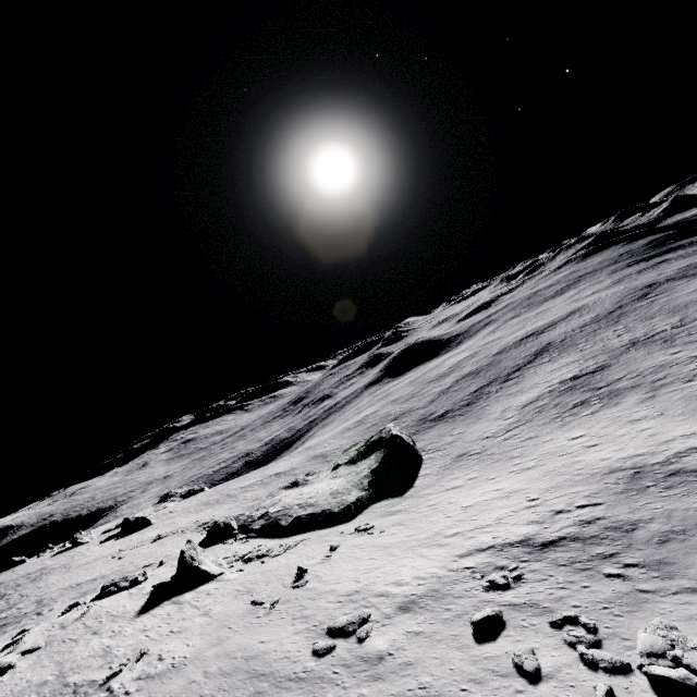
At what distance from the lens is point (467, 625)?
14125mm

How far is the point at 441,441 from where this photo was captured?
170ft

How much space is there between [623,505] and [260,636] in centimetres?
1998

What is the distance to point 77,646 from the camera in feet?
65.0

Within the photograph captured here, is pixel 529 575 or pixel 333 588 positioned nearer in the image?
pixel 529 575

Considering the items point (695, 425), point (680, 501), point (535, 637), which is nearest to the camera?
point (535, 637)

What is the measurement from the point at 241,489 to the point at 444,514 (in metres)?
53.9

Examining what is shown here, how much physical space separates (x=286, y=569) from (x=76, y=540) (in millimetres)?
65484

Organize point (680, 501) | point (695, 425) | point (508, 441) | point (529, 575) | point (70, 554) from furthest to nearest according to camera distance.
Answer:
1. point (70, 554)
2. point (508, 441)
3. point (695, 425)
4. point (680, 501)
5. point (529, 575)

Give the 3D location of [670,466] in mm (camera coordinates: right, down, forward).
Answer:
(18945, 6956, 20516)

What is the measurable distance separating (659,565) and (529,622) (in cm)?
609

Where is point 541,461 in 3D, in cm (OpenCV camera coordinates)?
(1612, 940, 2906)

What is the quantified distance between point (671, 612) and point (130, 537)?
67.9m

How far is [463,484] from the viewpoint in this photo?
105 feet

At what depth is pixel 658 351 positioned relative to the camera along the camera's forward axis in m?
40.3

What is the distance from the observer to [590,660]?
11.0m

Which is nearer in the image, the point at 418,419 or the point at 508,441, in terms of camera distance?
the point at 508,441

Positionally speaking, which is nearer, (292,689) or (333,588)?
(292,689)

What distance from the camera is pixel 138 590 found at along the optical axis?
25859 mm

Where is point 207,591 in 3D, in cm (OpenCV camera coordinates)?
(-950, 1639, 2347)

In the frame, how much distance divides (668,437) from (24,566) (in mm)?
94868

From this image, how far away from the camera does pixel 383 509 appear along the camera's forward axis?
112 feet

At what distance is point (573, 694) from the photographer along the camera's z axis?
10.2 m
